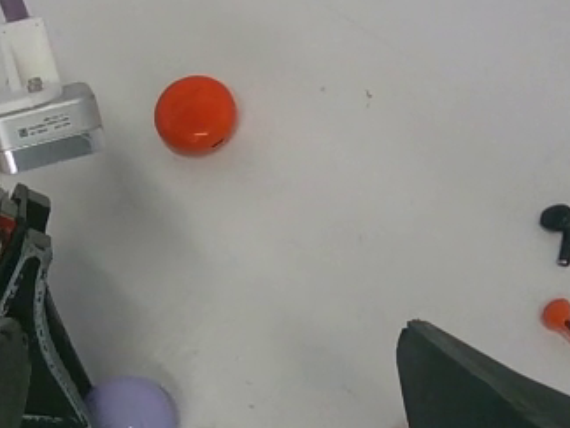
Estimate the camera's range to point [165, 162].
Looks like 41.0 cm.

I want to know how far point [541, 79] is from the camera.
It's roughly 41.4 cm from the lens.

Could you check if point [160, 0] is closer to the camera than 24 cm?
no

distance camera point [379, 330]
It's roughly 36.0 cm from the lens.

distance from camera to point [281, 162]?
Close to 40.4 cm.

